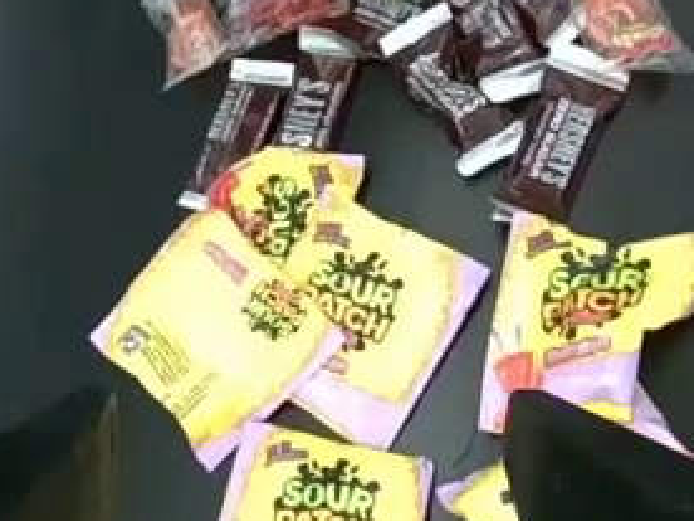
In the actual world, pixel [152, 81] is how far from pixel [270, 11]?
Just about 6.8 centimeters.
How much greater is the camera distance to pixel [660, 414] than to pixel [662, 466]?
Close to 18.3 centimeters.
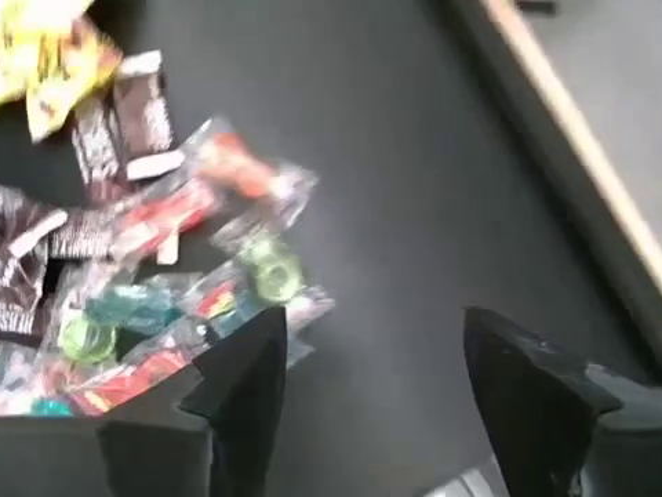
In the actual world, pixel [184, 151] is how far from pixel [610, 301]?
Just about 27.5 centimeters.
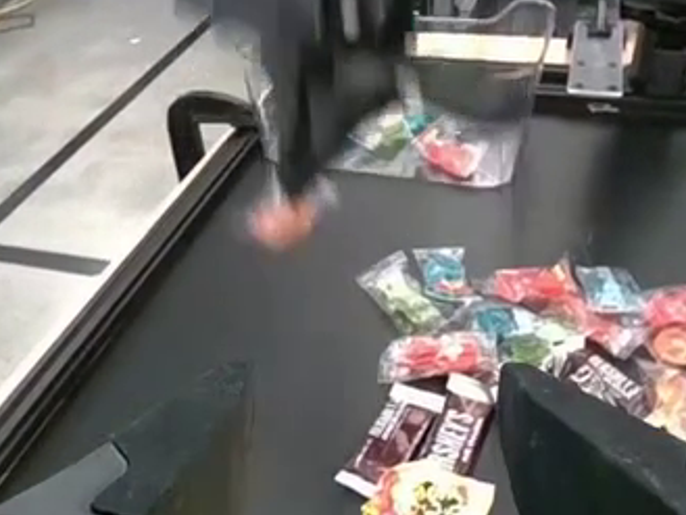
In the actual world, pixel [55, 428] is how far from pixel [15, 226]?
Just about 188.5 centimeters.
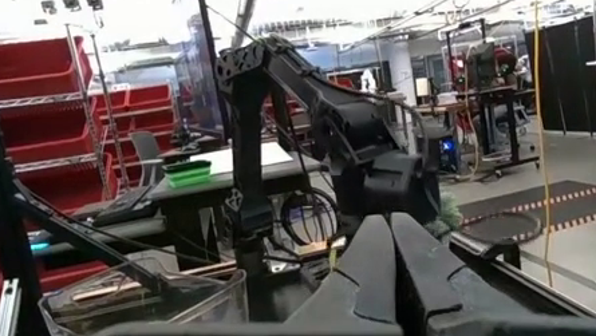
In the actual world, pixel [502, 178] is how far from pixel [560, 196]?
Just about 86.9 centimeters.
